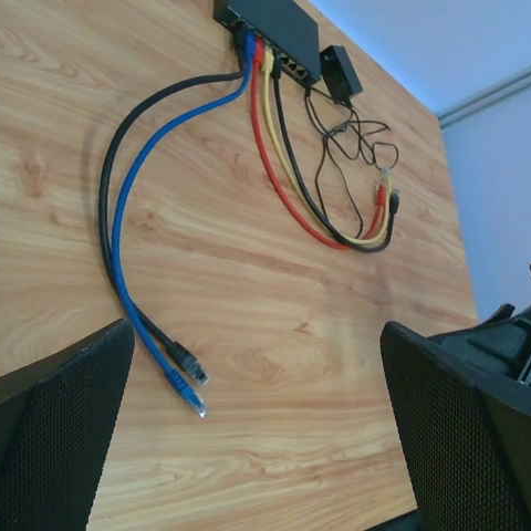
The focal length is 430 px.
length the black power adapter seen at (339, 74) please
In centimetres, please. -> 7.7 cm
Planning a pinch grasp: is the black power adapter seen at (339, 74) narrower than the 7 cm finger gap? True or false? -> True
